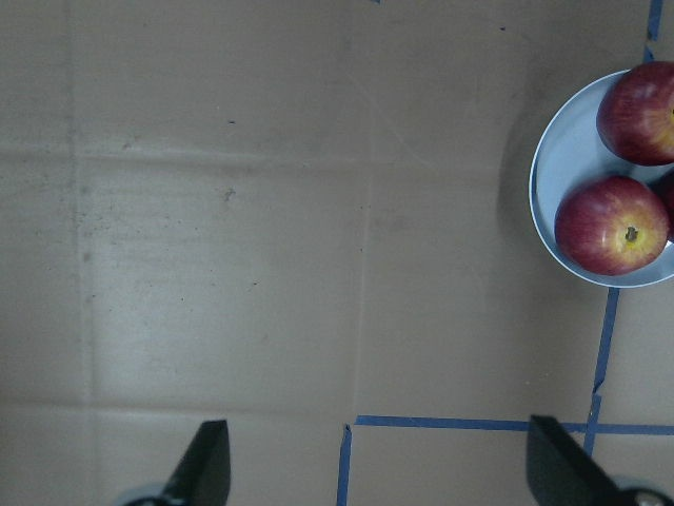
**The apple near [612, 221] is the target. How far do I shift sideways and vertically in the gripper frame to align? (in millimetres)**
191 right; 63 up

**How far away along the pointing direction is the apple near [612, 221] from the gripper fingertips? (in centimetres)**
20.9

